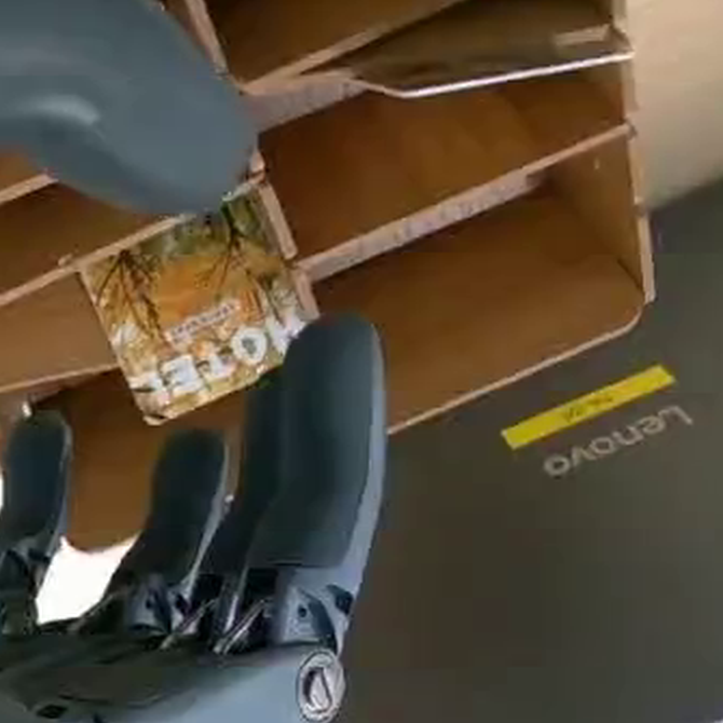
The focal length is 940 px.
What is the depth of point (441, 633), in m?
0.34
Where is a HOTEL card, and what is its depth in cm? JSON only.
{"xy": [203, 331], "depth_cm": 26.8}
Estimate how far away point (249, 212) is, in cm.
26.4
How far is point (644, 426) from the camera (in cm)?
37.5
